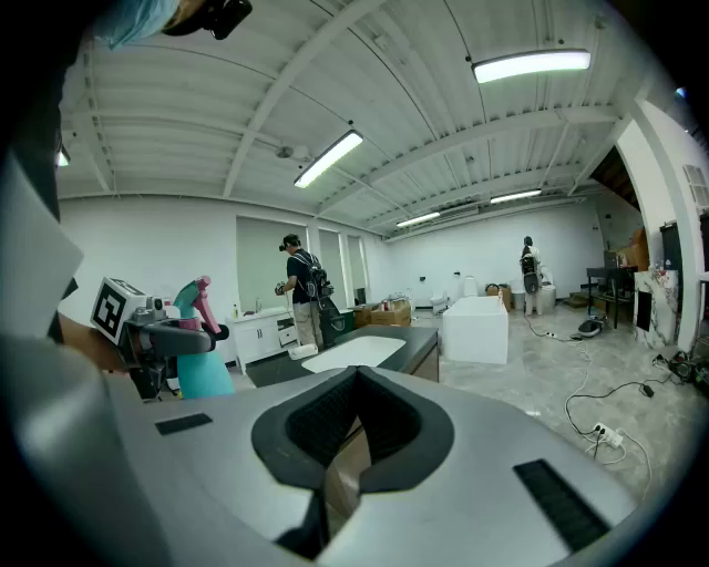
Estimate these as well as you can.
Operator: How much farther from the camera is the surface at <459, 232> than the surface at <356, 197>?
1) 0.97 metres
2) 3.04 metres
3) 1.72 metres
Robot: 1)
Operator: Tell me: the surface at <355, 163> or the surface at <392, 269>, which is nearer the camera?
1) the surface at <355, 163>
2) the surface at <392, 269>
Robot: 1)
Operator: How far does the surface at <295, 197> lie from the point of view of this shot?
1) 0.85 metres
2) 1.61 metres
3) 5.69 metres
4) 3.03 metres
Robot: 4)
Operator: depth of the surface at <235, 369>
1) 2.01 metres
2) 3.25 metres
3) 5.24 metres
4) 1.25 metres
Robot: 1)
Operator: Tell me the distance between the camera and the surface at <343, 306>.
1) 4.30 metres
2) 1.48 metres
3) 2.53 metres
4) 7.33 metres
Robot: 1)
Operator: Distance from the surface at <295, 197> to the surface at <356, 197>?
1) 0.72 metres
2) 1.28 metres
Robot: 2)
Operator: I'd like to know the distance between the surface at <392, 269> and the surface at <355, 163>.
1) 1.66 metres
2) 4.06 metres
3) 2.60 metres
Robot: 2)
Operator: Judging from the image, how far is the surface at <235, 369> from the surface at <459, 232>?
1) 6.06 metres
2) 2.86 metres
3) 1.35 metres
4) 0.64 metres
Robot: 1)
